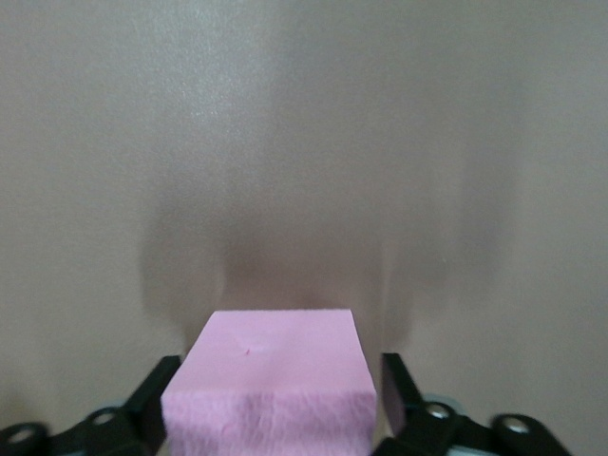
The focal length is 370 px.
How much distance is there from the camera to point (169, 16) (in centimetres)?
14.1

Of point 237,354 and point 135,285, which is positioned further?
point 135,285

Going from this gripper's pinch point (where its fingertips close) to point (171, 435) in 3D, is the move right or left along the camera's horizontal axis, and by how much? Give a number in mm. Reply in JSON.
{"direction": "left", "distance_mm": 27}

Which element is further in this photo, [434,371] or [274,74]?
[434,371]

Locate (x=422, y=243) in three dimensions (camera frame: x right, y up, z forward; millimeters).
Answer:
(50, -6, 157)

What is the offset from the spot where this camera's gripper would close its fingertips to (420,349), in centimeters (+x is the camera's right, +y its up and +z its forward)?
(6.2, 0.6, 0.1)

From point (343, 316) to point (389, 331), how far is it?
1.08 inches

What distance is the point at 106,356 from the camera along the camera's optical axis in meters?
0.16

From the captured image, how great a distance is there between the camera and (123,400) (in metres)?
0.16

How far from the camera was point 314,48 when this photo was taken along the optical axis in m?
0.14

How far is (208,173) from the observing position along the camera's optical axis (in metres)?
0.15

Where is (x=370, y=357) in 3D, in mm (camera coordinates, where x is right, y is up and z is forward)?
(29, -58, 165)

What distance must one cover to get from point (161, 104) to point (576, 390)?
0.22m

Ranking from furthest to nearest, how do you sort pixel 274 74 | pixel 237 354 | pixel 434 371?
pixel 434 371, pixel 274 74, pixel 237 354

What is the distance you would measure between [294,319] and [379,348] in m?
0.04

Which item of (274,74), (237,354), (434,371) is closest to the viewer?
(237,354)

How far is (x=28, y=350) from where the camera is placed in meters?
0.16

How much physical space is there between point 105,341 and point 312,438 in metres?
0.11

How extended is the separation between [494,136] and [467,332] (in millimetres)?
86

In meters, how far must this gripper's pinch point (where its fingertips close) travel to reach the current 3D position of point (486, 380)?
0.09

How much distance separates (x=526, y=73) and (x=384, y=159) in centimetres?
6.7

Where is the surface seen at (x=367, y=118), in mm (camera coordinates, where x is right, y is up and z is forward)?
(25, 45, 149)

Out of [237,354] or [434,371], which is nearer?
[237,354]

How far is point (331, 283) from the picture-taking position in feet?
0.52

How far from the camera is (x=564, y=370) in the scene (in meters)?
0.17

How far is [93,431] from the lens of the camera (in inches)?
3.90

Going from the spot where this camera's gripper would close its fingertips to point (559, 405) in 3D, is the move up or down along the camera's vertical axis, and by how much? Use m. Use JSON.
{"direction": "down", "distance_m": 0.022}
